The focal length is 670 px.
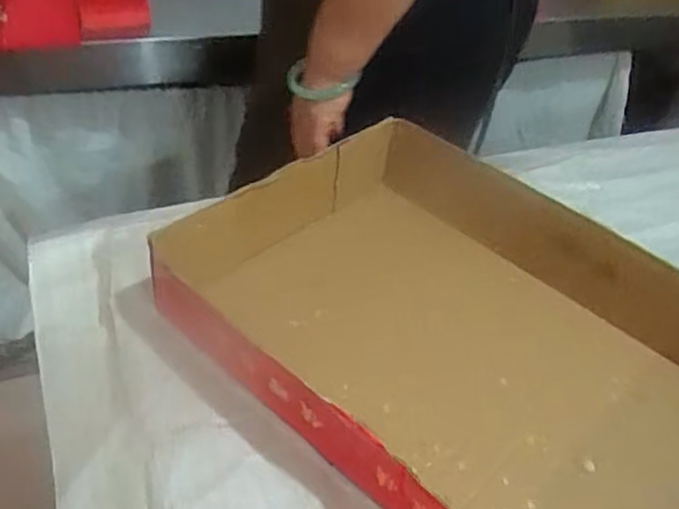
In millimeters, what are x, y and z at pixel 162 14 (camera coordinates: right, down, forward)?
(-286, -385, 1134)

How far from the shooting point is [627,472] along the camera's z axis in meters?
0.519

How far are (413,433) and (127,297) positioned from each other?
0.947 ft

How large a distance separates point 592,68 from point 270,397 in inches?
44.57

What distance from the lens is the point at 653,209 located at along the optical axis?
822mm

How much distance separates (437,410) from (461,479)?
68mm

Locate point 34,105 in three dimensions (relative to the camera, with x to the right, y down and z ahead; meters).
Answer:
(-0.448, -0.216, 1.028)

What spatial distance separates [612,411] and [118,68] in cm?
82.6

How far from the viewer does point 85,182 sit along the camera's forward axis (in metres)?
1.136

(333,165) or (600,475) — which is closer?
(600,475)

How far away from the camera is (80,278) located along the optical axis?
64.9 centimetres

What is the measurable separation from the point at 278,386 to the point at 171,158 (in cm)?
74.7

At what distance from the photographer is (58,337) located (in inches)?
23.55

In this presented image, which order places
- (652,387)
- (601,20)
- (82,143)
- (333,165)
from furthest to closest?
(601,20) → (82,143) → (333,165) → (652,387)

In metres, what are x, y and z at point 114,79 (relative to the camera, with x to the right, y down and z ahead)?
(-0.332, -0.256, 1.034)

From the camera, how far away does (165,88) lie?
3.534ft

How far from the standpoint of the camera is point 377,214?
0.764 meters

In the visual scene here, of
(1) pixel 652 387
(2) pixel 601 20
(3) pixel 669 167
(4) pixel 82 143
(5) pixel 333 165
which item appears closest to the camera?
(1) pixel 652 387

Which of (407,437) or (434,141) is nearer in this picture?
(407,437)

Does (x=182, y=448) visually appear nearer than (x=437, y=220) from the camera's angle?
Yes

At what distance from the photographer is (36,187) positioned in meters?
1.110

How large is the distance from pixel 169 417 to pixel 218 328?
84 millimetres

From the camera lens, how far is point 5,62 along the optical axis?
95.4 centimetres
